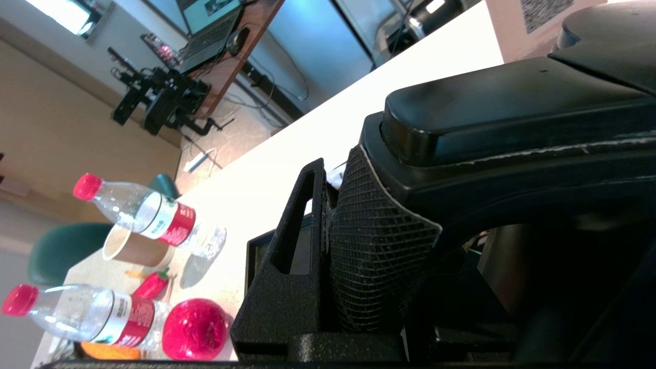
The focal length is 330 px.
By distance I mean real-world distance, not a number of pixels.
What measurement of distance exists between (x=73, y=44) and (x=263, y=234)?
10.398 ft

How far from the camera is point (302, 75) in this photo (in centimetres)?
185.9

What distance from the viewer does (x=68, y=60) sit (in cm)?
244.6

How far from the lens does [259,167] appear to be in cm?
57.6

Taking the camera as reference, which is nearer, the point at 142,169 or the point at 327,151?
the point at 327,151

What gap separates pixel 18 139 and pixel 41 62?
0.72 metres

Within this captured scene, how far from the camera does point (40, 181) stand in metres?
1.87

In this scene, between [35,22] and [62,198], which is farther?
[35,22]

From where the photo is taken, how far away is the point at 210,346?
1.312 feet

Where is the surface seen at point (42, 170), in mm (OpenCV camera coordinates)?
(-1654, -108, 1902)

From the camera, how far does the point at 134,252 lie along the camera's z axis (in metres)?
0.55

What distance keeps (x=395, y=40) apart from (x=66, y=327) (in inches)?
57.60

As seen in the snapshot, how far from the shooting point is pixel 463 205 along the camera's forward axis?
0.05m

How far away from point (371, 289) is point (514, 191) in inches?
1.29

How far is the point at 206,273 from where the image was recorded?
1.732ft

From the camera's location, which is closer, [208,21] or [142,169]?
[208,21]

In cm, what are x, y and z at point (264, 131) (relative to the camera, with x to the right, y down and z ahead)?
(-43.9, -39.6, 229.3)
